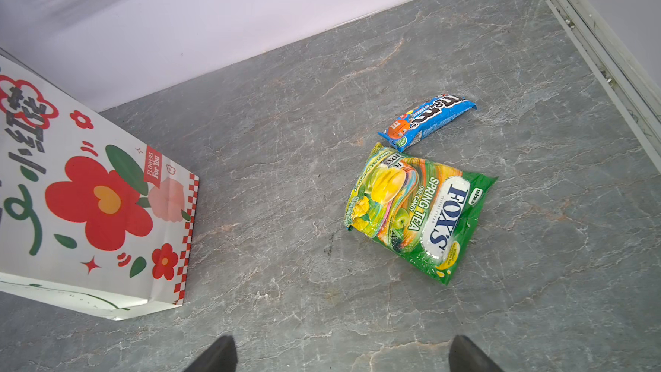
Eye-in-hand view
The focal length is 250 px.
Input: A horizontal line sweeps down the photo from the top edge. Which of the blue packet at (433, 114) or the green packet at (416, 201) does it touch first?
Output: the blue packet
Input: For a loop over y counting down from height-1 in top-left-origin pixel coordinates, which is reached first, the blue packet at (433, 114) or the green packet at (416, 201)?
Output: the green packet
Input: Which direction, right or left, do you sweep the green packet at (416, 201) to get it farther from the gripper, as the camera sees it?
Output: right
